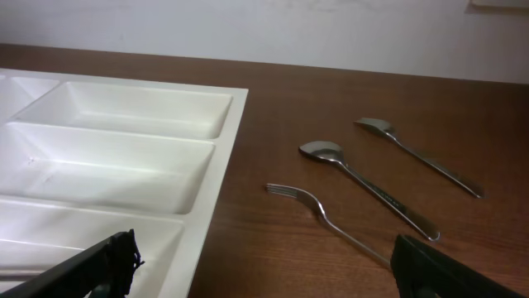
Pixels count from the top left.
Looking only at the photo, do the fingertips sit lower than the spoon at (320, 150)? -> yes
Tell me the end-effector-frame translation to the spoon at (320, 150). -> right 0.075 m, down 0.079 m, forward 0.251 m
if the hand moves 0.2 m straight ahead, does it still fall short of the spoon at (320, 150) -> yes
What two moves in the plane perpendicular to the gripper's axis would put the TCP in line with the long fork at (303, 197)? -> right 0.046 m, down 0.106 m
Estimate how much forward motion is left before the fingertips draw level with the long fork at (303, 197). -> about 0.182 m
